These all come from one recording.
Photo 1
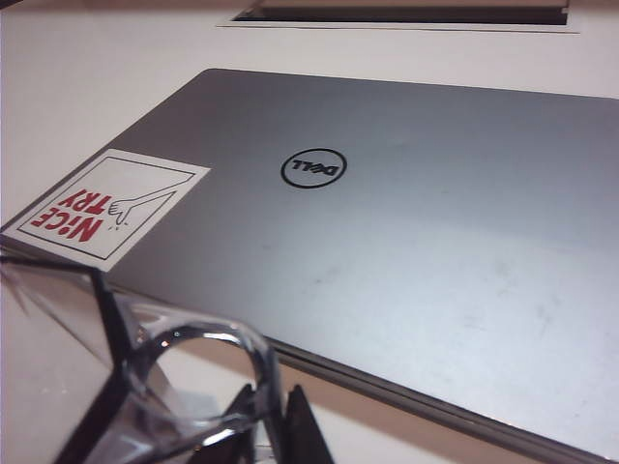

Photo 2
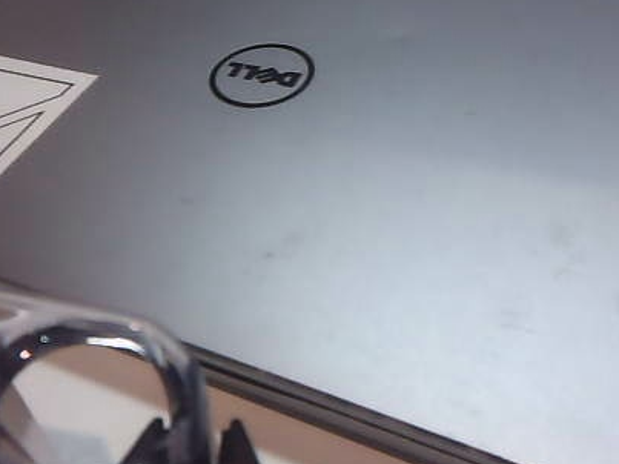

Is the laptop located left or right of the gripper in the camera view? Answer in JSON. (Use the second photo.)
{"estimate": "right"}

